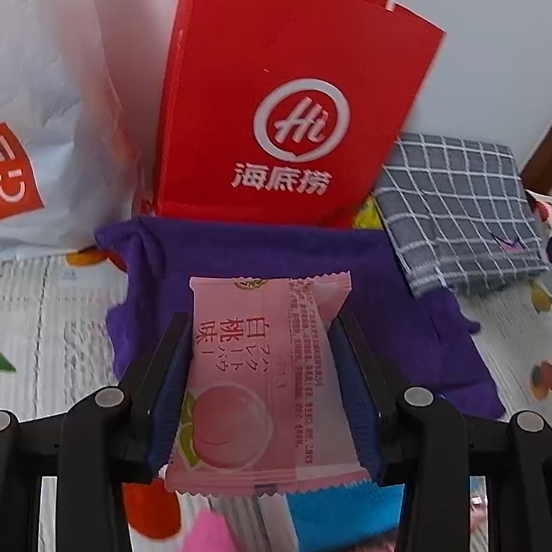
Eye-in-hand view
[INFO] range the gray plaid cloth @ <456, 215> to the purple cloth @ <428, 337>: 0.19 metres
